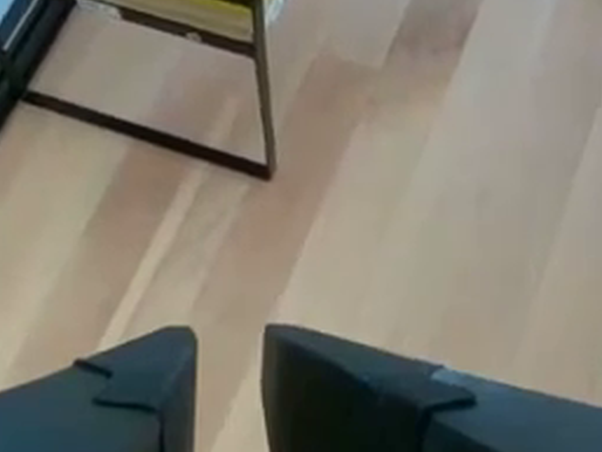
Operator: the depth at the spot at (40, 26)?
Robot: 56.6 cm
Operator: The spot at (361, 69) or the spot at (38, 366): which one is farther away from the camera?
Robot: The spot at (361, 69)
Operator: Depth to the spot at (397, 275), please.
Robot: 49.9 cm
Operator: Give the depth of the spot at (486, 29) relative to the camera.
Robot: 57.3 cm
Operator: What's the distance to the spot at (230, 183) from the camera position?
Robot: 52.6 cm
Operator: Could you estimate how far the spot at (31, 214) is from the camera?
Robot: 51.7 cm
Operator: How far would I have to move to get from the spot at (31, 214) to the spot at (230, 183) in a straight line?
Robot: 14.3 cm
